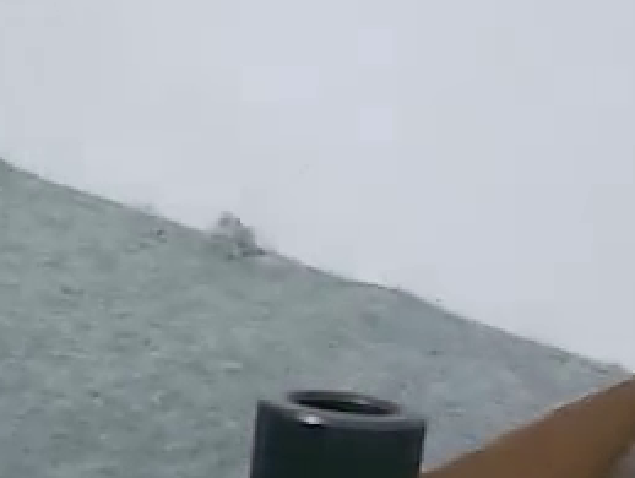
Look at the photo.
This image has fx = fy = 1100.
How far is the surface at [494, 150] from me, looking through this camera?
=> 53.2 cm
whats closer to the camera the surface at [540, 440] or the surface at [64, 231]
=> the surface at [540, 440]
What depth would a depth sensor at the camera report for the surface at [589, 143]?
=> 50.2 cm
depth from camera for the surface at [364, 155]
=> 57.9 cm
